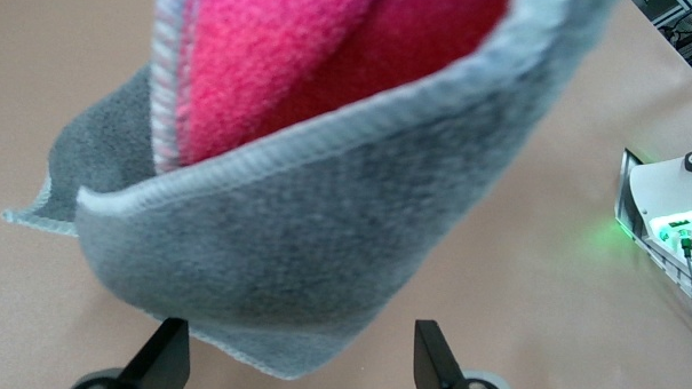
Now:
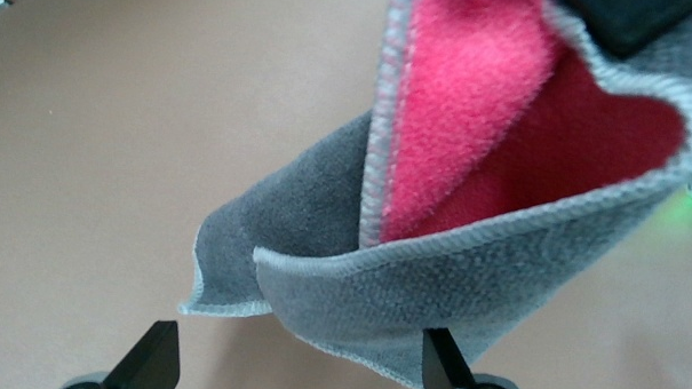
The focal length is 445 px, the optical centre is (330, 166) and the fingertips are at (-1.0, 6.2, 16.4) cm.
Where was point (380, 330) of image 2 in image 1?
[187, 299]
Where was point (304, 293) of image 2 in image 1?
[99, 239]
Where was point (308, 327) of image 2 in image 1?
[114, 287]
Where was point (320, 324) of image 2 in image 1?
[122, 283]
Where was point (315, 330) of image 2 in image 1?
[121, 291]
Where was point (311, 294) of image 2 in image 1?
[104, 240]
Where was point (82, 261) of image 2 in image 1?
out of view
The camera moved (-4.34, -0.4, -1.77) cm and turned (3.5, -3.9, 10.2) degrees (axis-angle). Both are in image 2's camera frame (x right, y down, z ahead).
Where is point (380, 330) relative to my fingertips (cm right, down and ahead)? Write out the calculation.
Same point in image 1: (187, 299)
Lens distortion: small
Without the rotation = (187, 299) rotated by (-3.5, 3.9, -10.2) degrees = (245, 347)
Parallax in x = 245 - 380 = -135 px
Pixels from centre = 245 - 330 = -85 px
Depth = (focal length * move right - pixels from centre * move ahead) / parallax = (445 * (-4.34) - (-85) * (-1.77)) / (-135) = (-1931.3 - 150.45) / (-135) = -2081.75 / (-135) = 15.4 cm
Right of the camera = (x - centre x) * depth / focal length = (380 - 330) * 15.4 / 445 = 1.7 cm
Down from the camera = (y - centre y) * depth / focal length = (330 - 166) * 15.4 / 445 = 5.7 cm
Offset = (right, down, depth) - fingertips = (1.7, 5.7, 15.4) - (-1.0, 6.2, 16.4) = (2.7, -0.5, -1.0) cm
Is that point where the fingertips would close? maybe
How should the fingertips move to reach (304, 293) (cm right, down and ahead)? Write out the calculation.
Same point in image 1: (99, 239)
Lens distortion: small
Without the rotation = (99, 239) rotated by (-3.5, 3.9, -10.2) degrees = (152, 301)
Parallax in x = 152 - 304 = -152 px
Pixels from centre = 152 - 330 = -178 px
Depth = (focal length * move right - pixels from centre * move ahead) / parallax = (445 * (-4.34) - (-178) * (-1.77)) / (-152) = (-1931.3 - 315.06) / (-152) = -2246.36 / (-152) = 14.8 cm
Right of the camera = (x - centre x) * depth / focal length = (304 - 330) * 14.8 / 445 = -0.9 cm
Down from the camera = (y - centre y) * depth / focal length = (293 - 166) * 14.8 / 445 = 4.2 cm
Offset = (right, down, depth) - fingertips = (-0.9, 4.2, 14.8) - (-1.0, 6.2, 16.4) = (0.1, -2.0, -1.6) cm
Is that point where the fingertips would close? no
